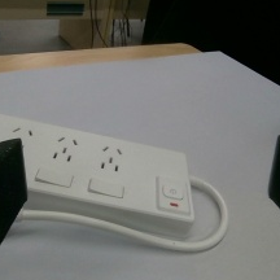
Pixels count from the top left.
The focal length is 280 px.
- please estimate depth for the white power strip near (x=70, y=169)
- 242 mm
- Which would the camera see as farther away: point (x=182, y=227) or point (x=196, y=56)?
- point (x=196, y=56)
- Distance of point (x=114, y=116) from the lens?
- 363 mm
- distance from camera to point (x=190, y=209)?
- 240 mm
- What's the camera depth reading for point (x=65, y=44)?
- 1978 mm
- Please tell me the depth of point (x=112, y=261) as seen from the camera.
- 215 mm
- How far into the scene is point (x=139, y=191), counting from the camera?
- 242 mm
